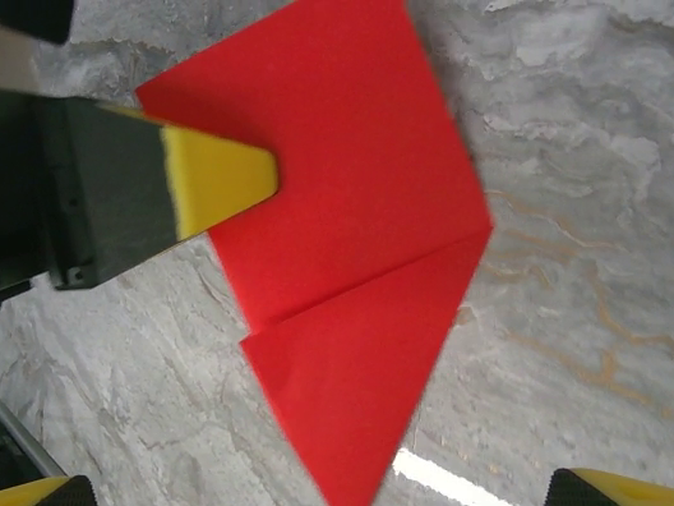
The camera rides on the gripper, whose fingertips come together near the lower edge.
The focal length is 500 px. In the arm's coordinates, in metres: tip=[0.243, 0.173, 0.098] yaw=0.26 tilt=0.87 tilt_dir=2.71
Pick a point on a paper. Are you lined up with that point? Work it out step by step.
Paper: pixel (340, 217)
Spot straight below the gripper: (507, 429)
Gap right in the image ≈ -0.047 m
Gap up in the image ≈ 0.073 m
Image right, in the arm's axes = (cos(yaw), sin(yaw)) = (cos(0.26), sin(0.26)) = (0.966, 0.257)
Image up, in the arm's axes = (-sin(yaw), cos(yaw)) = (-0.257, 0.966)
Move = gap right × image right + gap up × image up = -0.047 × (0.966, 0.257) + 0.073 × (-0.257, 0.966) = (-0.064, 0.058) m
Target = tip + move = (0.243, 0.173) + (-0.064, 0.058) = (0.179, 0.231) m
Length of the move = √((-0.064)² + 0.058²) = 0.086 m
Lined up (within 0.02 m)? 0.086 ≥ 0.02, so no
